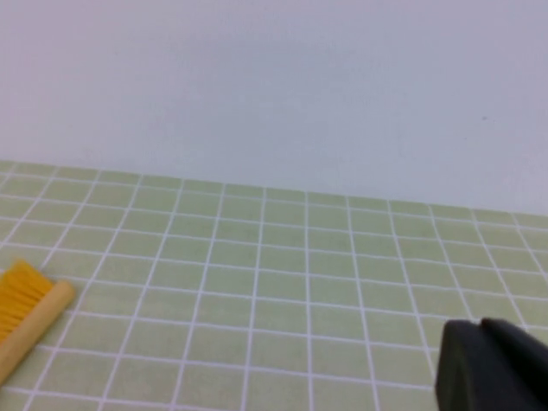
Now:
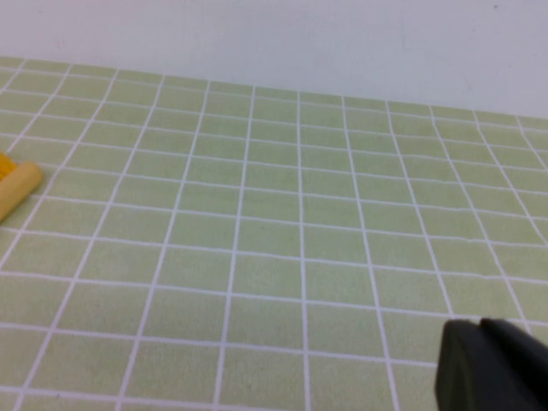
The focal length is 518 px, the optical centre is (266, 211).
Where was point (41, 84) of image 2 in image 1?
[73, 193]
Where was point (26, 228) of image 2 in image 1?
[60, 346]
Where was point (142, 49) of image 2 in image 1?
[164, 155]
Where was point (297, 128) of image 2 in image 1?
[306, 231]
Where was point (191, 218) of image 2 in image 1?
[208, 331]
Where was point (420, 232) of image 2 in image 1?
[420, 341]
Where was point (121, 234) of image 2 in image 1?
[144, 350]
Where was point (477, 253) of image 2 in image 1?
hidden
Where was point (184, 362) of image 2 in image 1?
out of view
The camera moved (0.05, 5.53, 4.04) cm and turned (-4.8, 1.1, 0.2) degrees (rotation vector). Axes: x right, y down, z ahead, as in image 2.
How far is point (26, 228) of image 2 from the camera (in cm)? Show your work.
Same point in image 1: (60, 346)
Lens distortion: small
Corrected for the turn = (60, 346) rotated by (4.8, -1.1, -0.2) degrees = (53, 302)
Disparity in y = 302 - 228 = 74 px
Pixels from centre = 302 - 211 = 91 px
Depth = (focal length * move down - pixels from centre * move ahead) / disparity = (518 * 5.53 - 91 * 4.04) / 74 = (2864.54 - 367.64) / 74 = 2496.9 / 74 = 33.7 cm
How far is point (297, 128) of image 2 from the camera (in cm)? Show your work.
Same point in image 1: (306, 231)
Lens distortion: small
Corrected for the turn = (306, 231) rotated by (4.8, -1.1, -0.2) degrees = (296, 187)
Disparity in y = 187 - 128 = 59 px
Pixels from centre = 187 - 211 = -24 px
Depth = (focal length * move down - pixels from centre * move ahead) / disparity = (518 * 5.53 - (-24) * 4.04) / 59 = (2864.54 - (-96.96)) / 59 = 2961.5 / 59 = 50.2 cm
